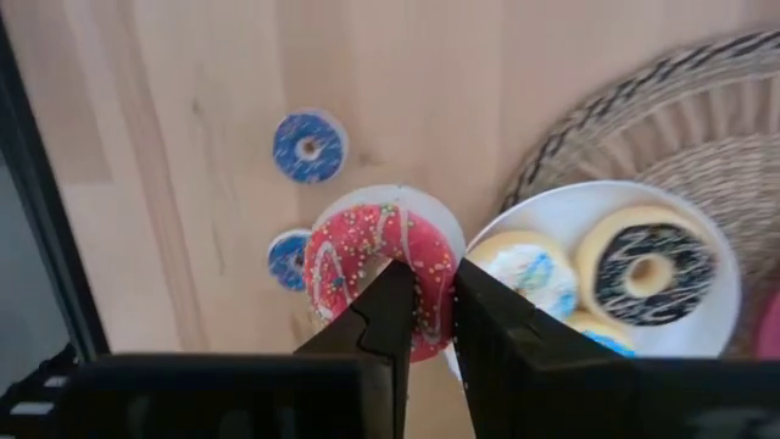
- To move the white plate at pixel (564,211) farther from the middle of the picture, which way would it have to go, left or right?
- Right
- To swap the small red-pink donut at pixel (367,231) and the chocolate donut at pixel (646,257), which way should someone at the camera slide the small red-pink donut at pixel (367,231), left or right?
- Right
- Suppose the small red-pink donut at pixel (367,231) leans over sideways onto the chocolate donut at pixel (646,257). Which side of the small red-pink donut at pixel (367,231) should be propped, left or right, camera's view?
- Right
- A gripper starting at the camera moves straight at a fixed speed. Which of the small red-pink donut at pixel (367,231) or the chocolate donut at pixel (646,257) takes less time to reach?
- The small red-pink donut
